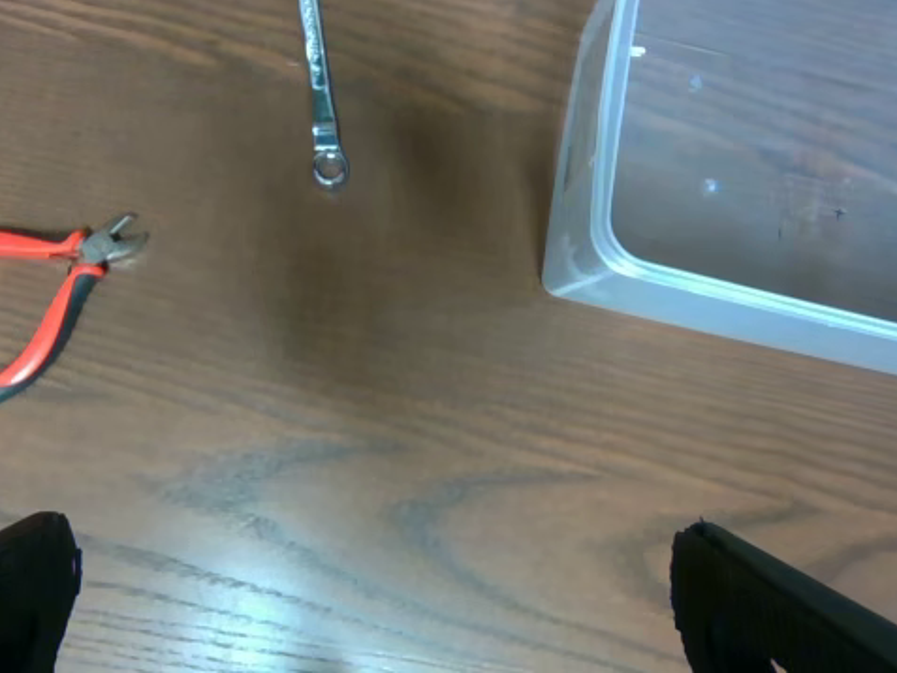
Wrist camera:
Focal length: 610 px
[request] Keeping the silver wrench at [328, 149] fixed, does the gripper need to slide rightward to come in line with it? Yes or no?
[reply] No.
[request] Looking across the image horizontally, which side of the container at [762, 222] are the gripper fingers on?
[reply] Left.
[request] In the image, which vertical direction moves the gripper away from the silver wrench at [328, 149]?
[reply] Down.
